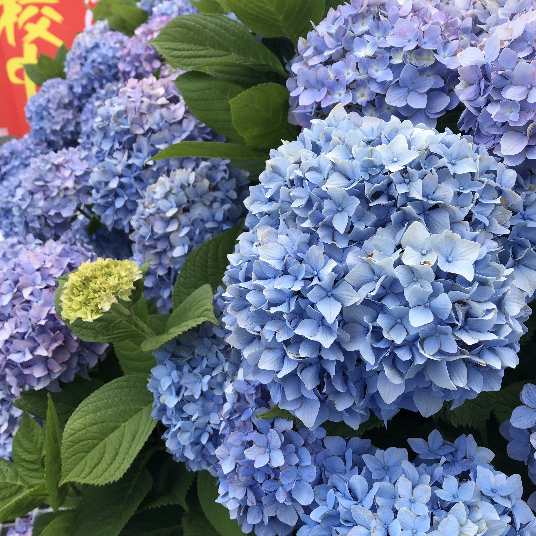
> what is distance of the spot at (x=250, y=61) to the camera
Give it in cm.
About 70cm.
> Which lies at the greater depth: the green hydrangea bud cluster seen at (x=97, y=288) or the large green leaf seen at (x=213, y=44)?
The large green leaf is more distant.
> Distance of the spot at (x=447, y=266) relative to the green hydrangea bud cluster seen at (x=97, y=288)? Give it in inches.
~10in
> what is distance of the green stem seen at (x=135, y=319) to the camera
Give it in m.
0.63m or so.
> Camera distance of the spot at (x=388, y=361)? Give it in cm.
Roughly 48cm from the viewpoint.
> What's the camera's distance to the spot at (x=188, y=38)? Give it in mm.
It's roughly 696mm from the lens.
